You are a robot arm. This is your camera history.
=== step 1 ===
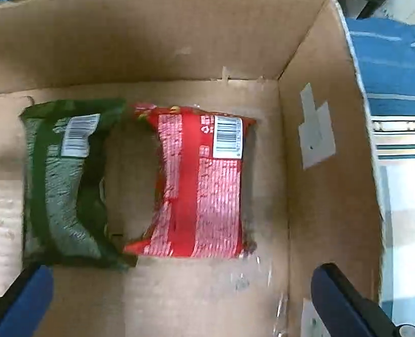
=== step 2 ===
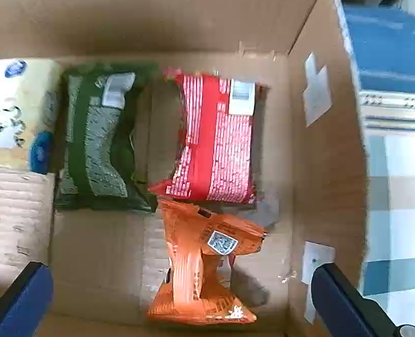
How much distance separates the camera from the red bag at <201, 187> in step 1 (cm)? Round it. 19 cm.
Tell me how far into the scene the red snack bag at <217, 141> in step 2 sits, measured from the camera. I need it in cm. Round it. 22 cm.
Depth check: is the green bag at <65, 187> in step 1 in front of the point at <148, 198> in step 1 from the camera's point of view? Yes.
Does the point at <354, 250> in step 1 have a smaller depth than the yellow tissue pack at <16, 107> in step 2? Yes.
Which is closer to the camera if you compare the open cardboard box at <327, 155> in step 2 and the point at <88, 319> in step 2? The open cardboard box at <327, 155> in step 2.
